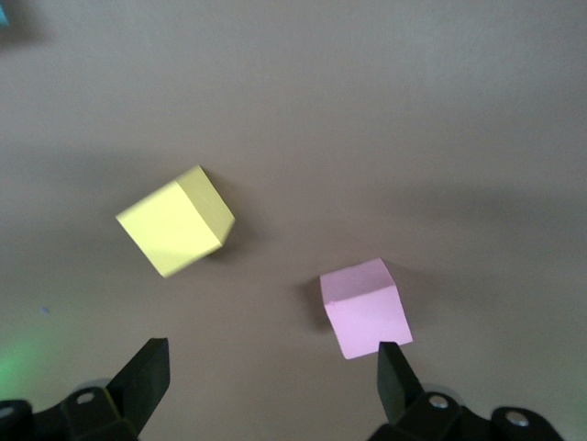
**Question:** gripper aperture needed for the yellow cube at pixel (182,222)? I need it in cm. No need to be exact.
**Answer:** 8 cm

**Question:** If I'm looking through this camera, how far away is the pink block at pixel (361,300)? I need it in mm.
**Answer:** 304 mm

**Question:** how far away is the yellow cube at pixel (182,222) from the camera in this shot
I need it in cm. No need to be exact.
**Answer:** 28 cm

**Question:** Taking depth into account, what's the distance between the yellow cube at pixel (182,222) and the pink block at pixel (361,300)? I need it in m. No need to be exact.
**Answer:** 0.16 m

